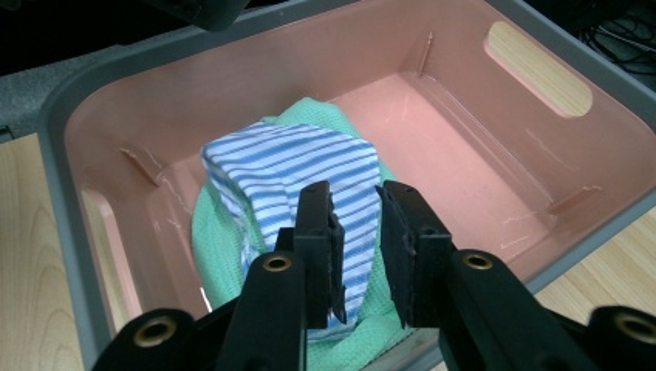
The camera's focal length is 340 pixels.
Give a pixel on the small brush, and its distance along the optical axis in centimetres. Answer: not visible
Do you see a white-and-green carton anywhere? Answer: nope
